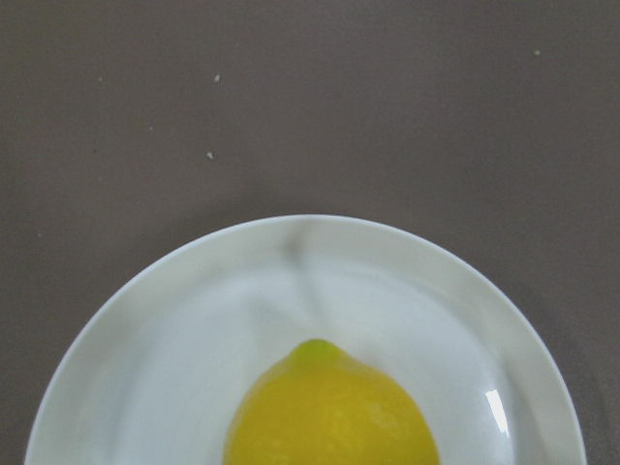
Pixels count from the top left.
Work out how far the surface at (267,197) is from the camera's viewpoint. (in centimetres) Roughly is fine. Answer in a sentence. It's about 17 cm away.
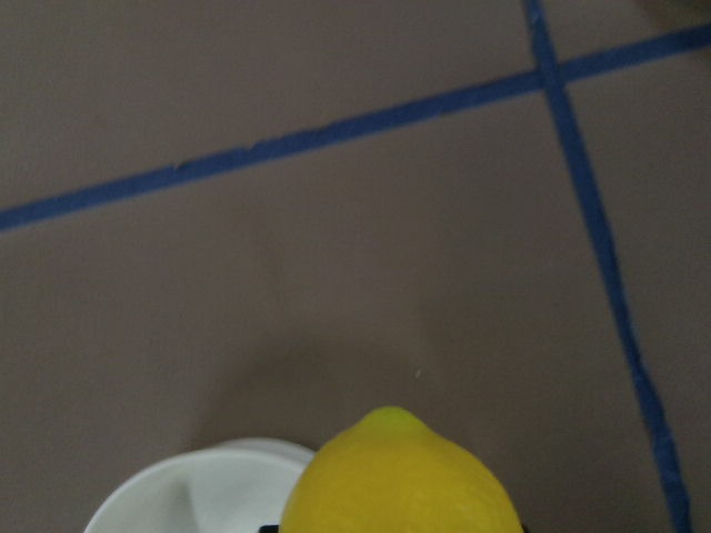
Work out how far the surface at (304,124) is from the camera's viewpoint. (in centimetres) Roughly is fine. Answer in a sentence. It's about 22 cm away.
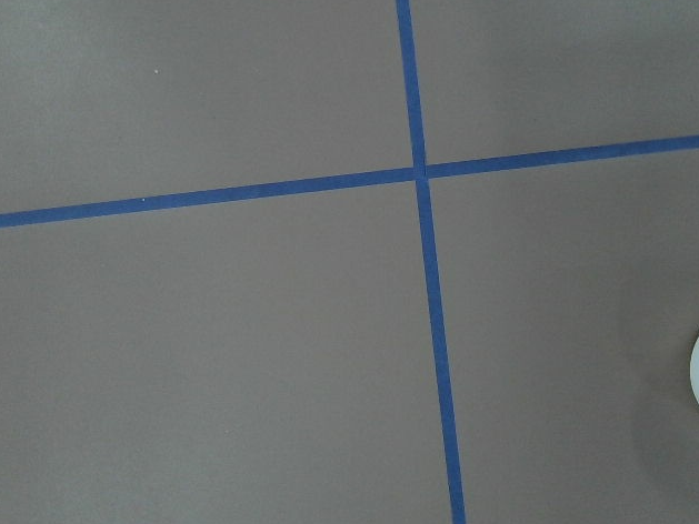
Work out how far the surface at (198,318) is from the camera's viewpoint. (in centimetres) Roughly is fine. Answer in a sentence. It's about 38 cm away.
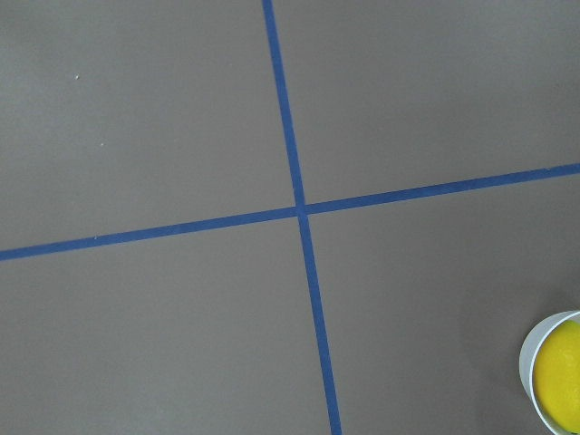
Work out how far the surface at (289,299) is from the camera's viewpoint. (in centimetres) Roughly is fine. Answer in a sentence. It's about 40 cm away.
